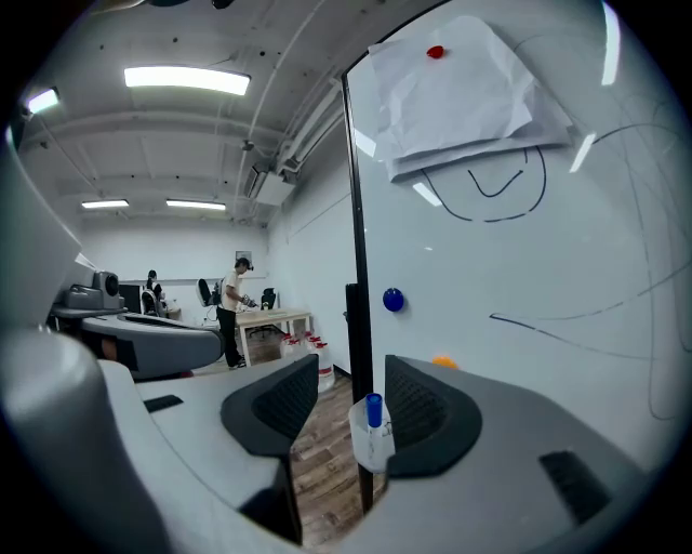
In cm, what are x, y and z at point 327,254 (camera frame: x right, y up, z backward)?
(-27.8, 27.4, -208.2)

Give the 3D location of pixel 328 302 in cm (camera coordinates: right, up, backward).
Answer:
(-26.5, -34.1, -208.4)

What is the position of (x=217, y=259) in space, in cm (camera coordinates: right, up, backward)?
(-326.1, 42.2, -343.5)

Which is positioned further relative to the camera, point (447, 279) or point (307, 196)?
point (307, 196)

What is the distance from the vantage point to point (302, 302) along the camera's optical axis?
8.934 ft

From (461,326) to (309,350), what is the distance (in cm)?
193.8

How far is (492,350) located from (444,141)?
216 millimetres

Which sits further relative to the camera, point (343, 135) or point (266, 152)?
point (266, 152)

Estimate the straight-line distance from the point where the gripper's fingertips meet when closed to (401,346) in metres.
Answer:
0.12

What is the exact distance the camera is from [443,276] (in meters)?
0.15

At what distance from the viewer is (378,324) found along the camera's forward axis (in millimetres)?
220

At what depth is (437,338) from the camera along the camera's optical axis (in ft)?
0.51

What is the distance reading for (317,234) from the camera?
7.466 feet

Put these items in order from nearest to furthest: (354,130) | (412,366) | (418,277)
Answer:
1. (412,366)
2. (418,277)
3. (354,130)

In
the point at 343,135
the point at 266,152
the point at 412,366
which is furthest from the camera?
the point at 266,152

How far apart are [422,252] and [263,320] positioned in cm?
224.4

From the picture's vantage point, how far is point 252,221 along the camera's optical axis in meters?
3.98

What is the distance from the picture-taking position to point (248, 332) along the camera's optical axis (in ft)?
11.15

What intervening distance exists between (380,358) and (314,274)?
2.22m

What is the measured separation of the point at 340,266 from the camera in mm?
1873

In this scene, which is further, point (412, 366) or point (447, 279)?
point (447, 279)

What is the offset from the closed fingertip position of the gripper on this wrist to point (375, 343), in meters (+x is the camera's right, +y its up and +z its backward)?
(0.046, -0.044, -0.118)

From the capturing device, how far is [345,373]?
1.88 meters

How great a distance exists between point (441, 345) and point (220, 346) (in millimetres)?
203

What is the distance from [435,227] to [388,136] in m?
0.15

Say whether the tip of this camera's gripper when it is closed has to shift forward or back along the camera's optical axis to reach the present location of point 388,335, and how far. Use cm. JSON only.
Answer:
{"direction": "forward", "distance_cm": 10.0}

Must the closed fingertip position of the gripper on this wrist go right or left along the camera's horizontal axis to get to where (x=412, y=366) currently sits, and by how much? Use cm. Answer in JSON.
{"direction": "right", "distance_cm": 4.2}
